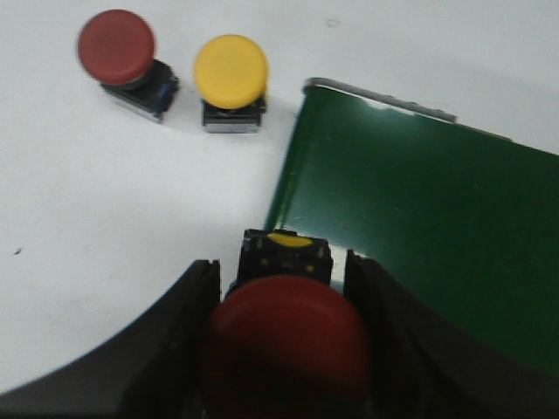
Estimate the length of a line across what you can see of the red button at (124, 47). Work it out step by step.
Actual size ~ 3.6 cm
Edge pixels: (78, 47), (154, 47)
Size in the image = 154 - 78 = 76 px
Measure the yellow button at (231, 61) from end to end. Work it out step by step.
Actual size ~ 3.8 cm
Edge pixels: (231, 35), (231, 108)
Size in the image = 108 - 35 = 73 px
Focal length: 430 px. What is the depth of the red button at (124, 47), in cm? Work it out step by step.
Depth = focal length * actual size / size in the image = 430 * 3.6 / 76 = 20.4 cm
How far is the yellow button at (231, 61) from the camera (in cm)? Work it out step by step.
Depth = focal length * actual size / size in the image = 430 * 3.8 / 73 = 22.4 cm
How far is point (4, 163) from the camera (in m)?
0.277
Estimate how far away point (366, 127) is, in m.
0.223
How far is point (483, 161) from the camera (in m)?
0.226
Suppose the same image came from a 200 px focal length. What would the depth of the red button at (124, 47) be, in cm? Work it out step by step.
Depth = focal length * actual size / size in the image = 200 * 3.6 / 76 = 9.5 cm
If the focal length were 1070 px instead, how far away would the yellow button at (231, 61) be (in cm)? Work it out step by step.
Depth = focal length * actual size / size in the image = 1070 * 3.8 / 73 = 55.7 cm
